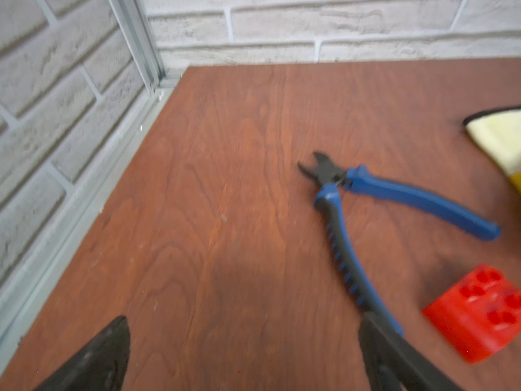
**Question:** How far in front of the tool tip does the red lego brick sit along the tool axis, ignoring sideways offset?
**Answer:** 1.0 inches

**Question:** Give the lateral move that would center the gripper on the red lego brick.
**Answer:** Right: 5.4 inches

